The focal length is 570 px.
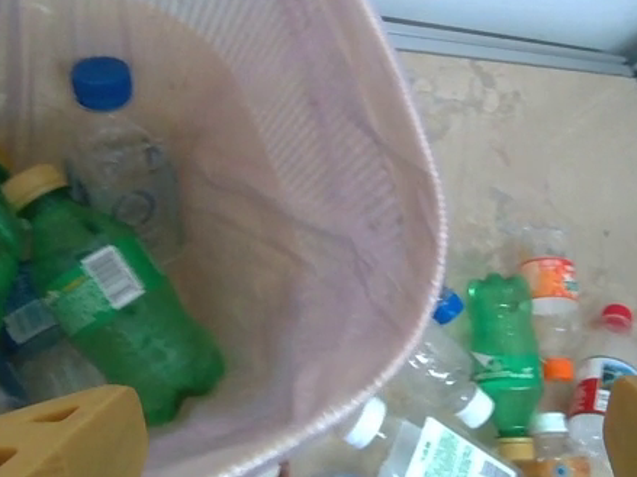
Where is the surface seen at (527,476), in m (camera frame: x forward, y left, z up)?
(0.484, -0.179, -0.203)

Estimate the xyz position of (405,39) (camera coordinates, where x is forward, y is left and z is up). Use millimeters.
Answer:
(670, -106, 243)

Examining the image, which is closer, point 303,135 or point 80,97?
point 303,135

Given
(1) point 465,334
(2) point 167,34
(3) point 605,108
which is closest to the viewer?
(2) point 167,34

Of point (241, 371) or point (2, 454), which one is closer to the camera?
point (2, 454)

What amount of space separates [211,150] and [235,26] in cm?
8.6

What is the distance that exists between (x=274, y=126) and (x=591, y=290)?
50.2 cm

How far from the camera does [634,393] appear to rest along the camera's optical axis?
3.25 inches

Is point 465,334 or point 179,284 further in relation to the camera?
point 465,334

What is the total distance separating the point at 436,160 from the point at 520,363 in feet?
0.77

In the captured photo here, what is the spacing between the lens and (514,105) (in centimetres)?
70.0

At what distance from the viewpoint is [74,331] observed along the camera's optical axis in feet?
1.02

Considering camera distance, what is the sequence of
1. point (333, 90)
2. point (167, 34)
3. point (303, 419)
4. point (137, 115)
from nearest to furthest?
point (303, 419), point (333, 90), point (167, 34), point (137, 115)

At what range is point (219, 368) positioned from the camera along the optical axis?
344 mm

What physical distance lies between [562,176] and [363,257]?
0.56 metres

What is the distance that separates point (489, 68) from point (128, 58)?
52.0cm

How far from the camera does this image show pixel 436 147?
619mm

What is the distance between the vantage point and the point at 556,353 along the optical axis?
57.4 cm

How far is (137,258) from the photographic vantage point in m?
0.32

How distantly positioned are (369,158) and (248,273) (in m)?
0.14

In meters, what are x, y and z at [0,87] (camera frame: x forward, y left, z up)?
(0.323, 0.177, 0.085)

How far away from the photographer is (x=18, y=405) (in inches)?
13.63

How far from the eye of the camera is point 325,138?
244mm
